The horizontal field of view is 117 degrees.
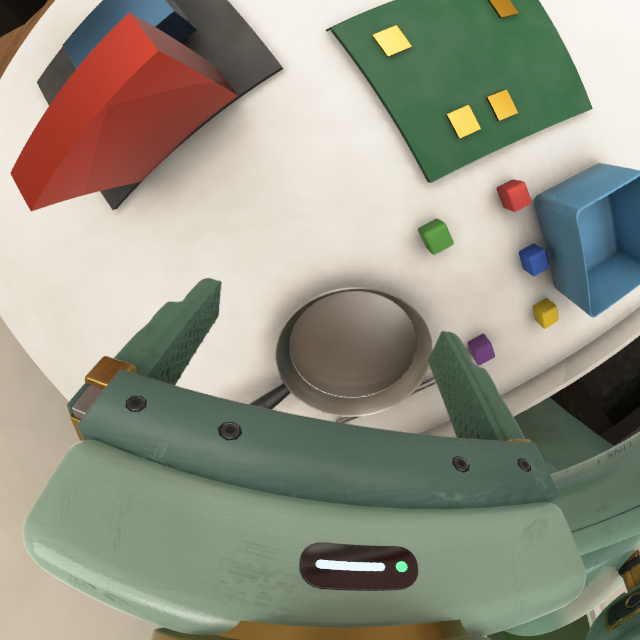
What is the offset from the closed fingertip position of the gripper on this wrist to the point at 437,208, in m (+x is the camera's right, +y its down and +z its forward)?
(0.114, -0.115, 0.139)

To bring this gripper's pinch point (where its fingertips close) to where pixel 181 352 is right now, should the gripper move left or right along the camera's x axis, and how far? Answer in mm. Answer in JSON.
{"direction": "left", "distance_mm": 56}

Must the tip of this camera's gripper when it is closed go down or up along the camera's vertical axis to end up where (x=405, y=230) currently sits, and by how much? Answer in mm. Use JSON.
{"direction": "up", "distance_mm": 93}

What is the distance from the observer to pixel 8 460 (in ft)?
1.80

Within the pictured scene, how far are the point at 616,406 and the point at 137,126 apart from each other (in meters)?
1.30

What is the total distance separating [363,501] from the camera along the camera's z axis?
5.0 cm

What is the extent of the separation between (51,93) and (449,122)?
0.46 meters

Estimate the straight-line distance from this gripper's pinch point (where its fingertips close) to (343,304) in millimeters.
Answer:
192

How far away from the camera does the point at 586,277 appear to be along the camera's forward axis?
23.3 centimetres

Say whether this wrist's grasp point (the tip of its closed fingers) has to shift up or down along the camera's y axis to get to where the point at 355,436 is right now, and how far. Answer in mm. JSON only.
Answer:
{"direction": "down", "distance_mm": 23}

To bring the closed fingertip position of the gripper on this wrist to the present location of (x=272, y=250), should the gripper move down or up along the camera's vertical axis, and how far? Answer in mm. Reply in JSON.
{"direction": "up", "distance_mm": 74}

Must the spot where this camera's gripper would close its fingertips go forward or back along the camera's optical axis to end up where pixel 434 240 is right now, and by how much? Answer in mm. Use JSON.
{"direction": "forward", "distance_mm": 130}

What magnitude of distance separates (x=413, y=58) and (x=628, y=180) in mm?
243

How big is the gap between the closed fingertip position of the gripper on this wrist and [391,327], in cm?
21.5

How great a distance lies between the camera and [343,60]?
0.22 meters

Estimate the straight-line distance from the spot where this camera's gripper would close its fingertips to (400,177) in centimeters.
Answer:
20.3

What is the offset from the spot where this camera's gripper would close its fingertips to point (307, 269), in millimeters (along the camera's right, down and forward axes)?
(-19, -55, 177)

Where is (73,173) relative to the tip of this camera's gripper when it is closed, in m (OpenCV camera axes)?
(-0.177, -0.104, 0.002)

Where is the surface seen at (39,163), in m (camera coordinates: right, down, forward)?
(-0.183, -0.102, 0.128)

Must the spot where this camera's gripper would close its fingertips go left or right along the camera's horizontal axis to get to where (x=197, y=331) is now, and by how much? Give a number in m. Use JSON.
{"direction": "left", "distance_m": 0.055}
